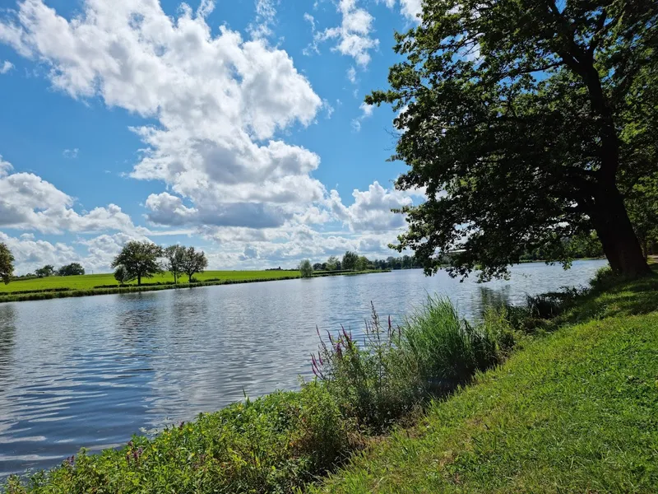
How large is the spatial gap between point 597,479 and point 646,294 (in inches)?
425

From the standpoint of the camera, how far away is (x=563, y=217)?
1967 cm

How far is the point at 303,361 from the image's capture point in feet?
55.5

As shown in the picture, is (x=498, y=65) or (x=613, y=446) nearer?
(x=613, y=446)

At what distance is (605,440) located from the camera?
4.54 m

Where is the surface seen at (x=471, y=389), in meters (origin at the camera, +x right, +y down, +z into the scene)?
(2.81, 2.80, 7.97)

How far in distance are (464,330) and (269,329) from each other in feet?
57.3

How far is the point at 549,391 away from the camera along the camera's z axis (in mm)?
6379

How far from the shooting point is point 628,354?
7.15m

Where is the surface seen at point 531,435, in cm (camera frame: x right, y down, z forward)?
(252, 233, 502)

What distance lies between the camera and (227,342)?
76.1 feet

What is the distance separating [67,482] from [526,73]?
20578 millimetres

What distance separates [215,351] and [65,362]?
23.8 feet

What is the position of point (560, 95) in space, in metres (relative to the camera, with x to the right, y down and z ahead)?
(10.26, -6.72, 17.92)

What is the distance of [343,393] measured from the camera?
8.40 m

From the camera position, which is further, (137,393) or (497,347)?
(137,393)

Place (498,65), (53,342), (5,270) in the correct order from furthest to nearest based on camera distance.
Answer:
(5,270) > (53,342) > (498,65)

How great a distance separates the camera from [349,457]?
6.68 m

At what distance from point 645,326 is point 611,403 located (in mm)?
4398

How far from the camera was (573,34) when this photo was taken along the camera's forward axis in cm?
1636

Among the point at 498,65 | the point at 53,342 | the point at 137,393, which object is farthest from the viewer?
the point at 53,342

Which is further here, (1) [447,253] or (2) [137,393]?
(1) [447,253]

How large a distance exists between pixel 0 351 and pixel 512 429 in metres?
28.0
